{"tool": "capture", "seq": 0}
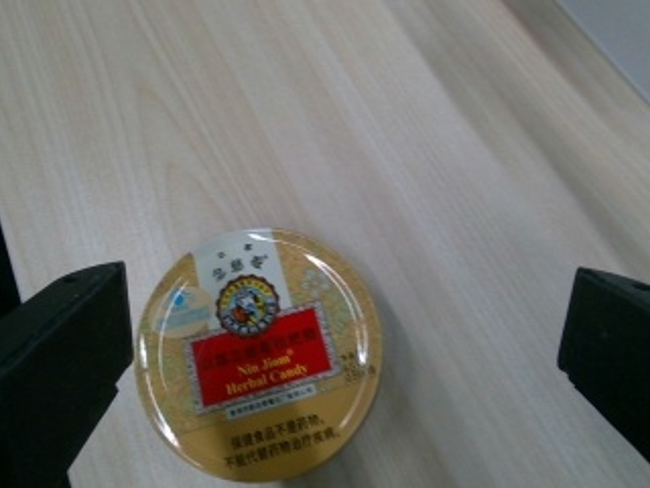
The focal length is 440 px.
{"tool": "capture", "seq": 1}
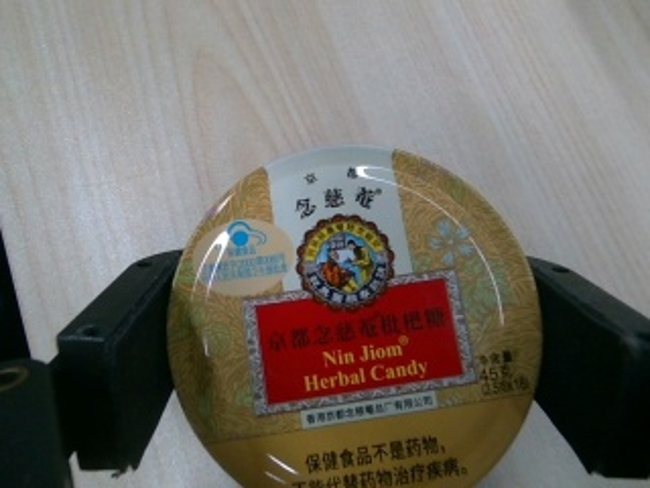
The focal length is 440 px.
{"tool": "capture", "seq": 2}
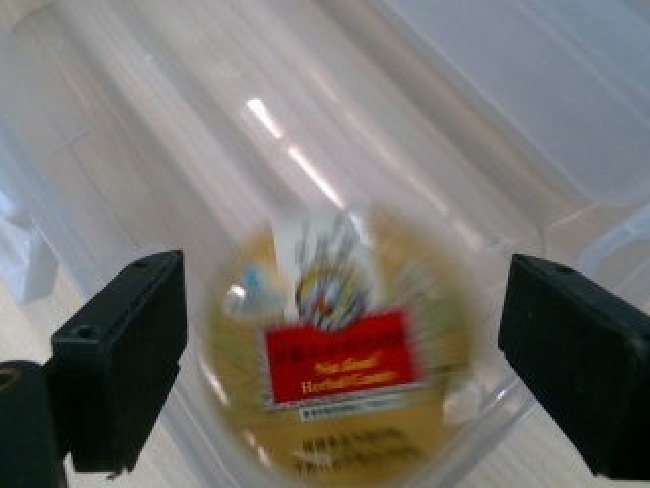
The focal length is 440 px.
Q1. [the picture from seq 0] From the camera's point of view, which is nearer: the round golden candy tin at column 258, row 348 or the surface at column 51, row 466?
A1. The surface at column 51, row 466

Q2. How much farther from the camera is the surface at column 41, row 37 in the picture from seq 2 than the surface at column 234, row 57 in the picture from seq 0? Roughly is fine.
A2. 7 centimetres

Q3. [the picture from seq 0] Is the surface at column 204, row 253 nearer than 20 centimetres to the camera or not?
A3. Yes

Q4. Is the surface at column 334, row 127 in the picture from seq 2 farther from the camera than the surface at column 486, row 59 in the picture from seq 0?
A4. Yes

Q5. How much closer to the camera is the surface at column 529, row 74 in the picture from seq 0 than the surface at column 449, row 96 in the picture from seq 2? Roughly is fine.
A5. 8 centimetres

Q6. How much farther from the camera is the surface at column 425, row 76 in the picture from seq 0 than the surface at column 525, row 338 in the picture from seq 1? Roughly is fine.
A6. 10 centimetres

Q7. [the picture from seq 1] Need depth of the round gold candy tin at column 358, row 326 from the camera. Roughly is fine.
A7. 8 centimetres

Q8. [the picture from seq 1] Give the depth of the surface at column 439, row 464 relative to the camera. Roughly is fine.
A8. 8 centimetres

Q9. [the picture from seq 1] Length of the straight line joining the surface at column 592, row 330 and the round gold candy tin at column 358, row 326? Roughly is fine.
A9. 4 centimetres

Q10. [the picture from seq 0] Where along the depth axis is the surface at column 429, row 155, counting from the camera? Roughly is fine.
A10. 17 centimetres

